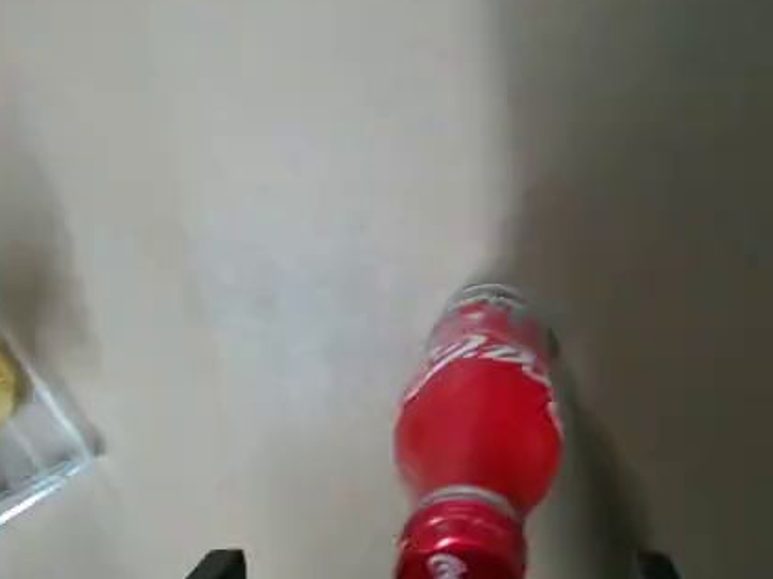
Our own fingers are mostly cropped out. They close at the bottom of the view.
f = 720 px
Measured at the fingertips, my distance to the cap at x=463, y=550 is 0.9 centimeters.
